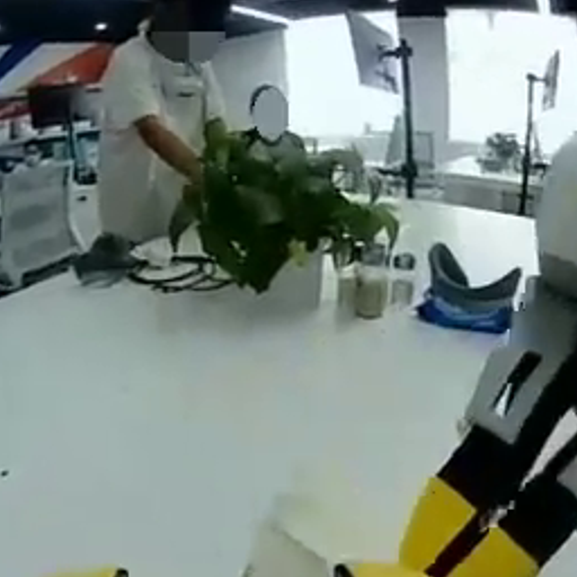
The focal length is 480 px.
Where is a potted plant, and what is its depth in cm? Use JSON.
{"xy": [267, 210], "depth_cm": 70.7}
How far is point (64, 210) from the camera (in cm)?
233.6
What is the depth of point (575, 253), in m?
0.12
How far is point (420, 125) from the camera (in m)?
4.92
